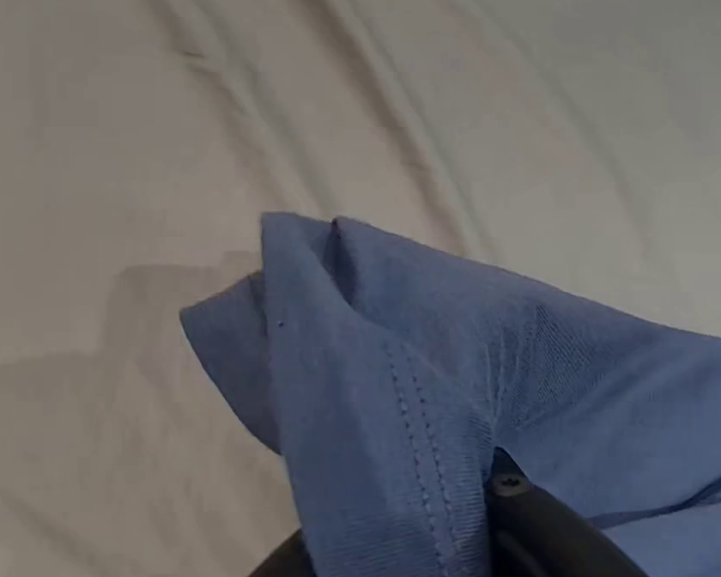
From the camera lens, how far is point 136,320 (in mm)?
182

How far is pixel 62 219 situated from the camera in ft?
0.603

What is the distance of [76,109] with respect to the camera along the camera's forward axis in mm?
200

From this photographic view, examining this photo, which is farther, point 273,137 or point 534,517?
point 273,137

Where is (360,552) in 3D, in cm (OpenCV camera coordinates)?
(-0.1, 4.3, 7.4)

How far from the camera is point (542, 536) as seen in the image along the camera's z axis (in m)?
0.071

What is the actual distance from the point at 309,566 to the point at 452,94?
0.813 feet

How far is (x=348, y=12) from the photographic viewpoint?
258mm

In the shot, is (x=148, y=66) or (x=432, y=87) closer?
(x=148, y=66)

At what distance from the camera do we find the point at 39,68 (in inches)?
7.88

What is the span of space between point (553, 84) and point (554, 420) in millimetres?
228

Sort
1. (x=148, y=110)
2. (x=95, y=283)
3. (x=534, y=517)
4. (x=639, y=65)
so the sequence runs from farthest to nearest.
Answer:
(x=639, y=65) → (x=148, y=110) → (x=95, y=283) → (x=534, y=517)

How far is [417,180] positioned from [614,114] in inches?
6.78

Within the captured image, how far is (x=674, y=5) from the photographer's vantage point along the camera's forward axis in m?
0.389

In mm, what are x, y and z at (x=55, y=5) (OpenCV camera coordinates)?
(-179, -147, 212)

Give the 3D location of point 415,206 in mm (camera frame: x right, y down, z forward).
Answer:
(26, -39, 230)

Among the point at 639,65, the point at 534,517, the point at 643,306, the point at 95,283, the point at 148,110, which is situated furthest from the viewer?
the point at 639,65

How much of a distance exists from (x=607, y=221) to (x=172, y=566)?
10.90 inches

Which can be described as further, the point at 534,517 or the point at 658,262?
the point at 658,262

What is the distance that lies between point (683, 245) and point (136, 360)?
316 millimetres

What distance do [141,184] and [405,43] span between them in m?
0.167

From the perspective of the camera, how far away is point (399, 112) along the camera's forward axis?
0.244 m

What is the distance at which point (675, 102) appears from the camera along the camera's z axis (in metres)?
0.322
